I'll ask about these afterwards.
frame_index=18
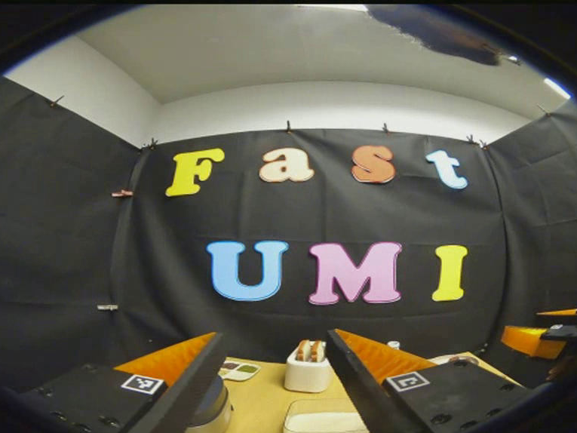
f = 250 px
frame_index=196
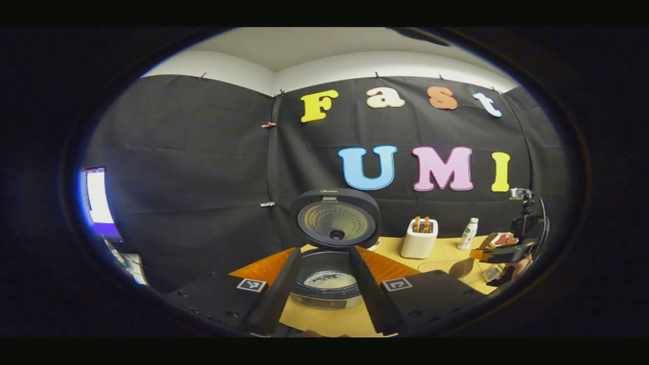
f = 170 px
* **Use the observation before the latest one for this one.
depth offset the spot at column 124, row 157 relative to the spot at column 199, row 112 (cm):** -26.9
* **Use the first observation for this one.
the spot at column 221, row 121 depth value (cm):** 129.9
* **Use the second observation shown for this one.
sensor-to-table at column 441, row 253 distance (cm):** 53.5
